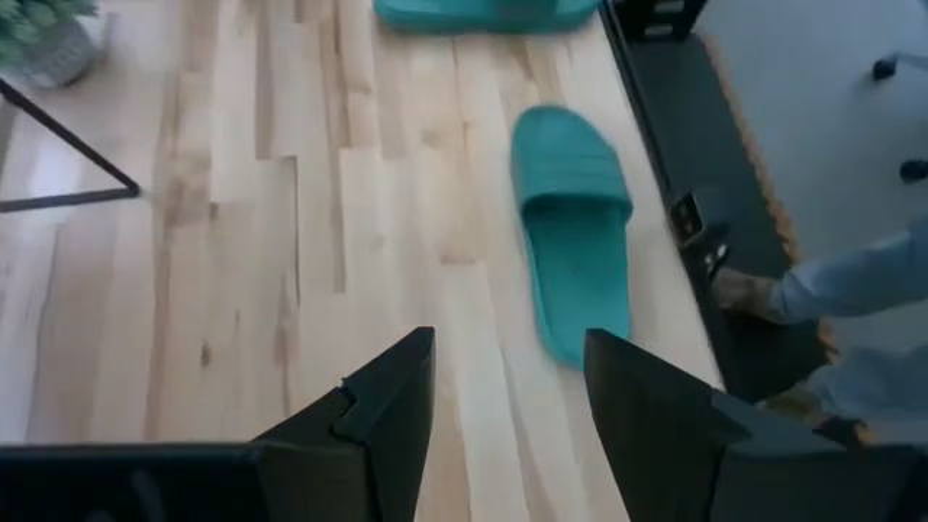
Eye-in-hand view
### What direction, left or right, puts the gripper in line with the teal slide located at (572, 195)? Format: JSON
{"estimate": "right"}

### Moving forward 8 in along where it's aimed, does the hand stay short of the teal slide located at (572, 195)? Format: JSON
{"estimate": true}

